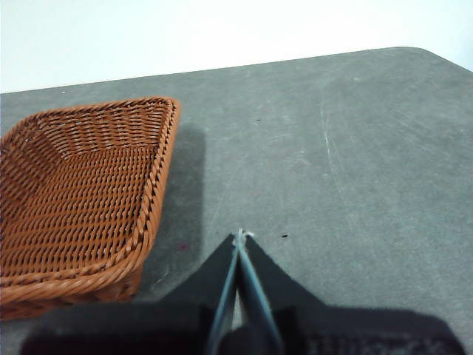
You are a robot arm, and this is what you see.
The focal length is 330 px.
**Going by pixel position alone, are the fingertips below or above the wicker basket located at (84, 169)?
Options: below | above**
below

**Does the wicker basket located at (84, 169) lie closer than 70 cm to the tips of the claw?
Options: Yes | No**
Yes

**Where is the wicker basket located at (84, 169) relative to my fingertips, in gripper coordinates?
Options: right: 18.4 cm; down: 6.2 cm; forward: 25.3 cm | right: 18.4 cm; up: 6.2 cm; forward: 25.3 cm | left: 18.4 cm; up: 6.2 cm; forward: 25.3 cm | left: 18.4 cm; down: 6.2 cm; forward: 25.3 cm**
left: 18.4 cm; down: 6.2 cm; forward: 25.3 cm

